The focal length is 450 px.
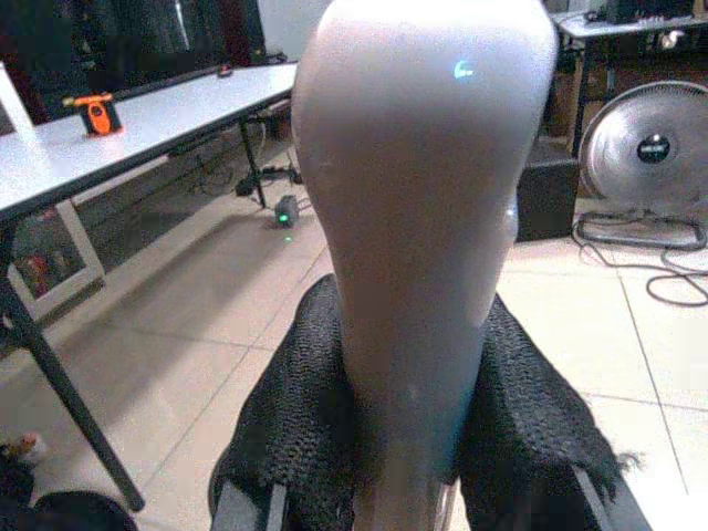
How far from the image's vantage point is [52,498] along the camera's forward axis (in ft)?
2.847

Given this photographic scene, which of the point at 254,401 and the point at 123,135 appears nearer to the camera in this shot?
the point at 254,401

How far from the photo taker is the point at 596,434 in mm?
62

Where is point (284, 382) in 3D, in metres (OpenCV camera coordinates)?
(-0.010, 0.016, 0.064)

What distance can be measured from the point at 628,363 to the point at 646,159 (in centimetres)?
69.9

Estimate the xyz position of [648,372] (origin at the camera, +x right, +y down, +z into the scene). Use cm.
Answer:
(67.1, 24.5, 104.2)

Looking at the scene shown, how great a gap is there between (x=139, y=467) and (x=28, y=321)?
1.483 feet

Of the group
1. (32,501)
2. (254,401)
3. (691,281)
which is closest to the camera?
(254,401)

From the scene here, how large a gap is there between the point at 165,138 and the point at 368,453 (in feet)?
3.064

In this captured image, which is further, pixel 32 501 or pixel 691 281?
pixel 691 281

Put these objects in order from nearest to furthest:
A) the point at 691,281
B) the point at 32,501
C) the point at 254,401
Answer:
the point at 254,401 → the point at 32,501 → the point at 691,281

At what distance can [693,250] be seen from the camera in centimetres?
143.7

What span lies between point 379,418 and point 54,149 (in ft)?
3.612

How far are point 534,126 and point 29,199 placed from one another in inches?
30.42

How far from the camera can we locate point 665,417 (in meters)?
0.939

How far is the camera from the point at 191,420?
3.561 ft

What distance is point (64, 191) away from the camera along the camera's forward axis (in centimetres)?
70.1

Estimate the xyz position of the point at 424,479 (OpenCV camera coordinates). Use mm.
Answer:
(11, 34, 73)

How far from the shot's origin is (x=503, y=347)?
0.070m

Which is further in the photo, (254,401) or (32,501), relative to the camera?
(32,501)

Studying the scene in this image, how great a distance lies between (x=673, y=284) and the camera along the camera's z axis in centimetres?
129.9

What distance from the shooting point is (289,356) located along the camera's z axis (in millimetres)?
68

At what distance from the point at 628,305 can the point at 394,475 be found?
1.393m
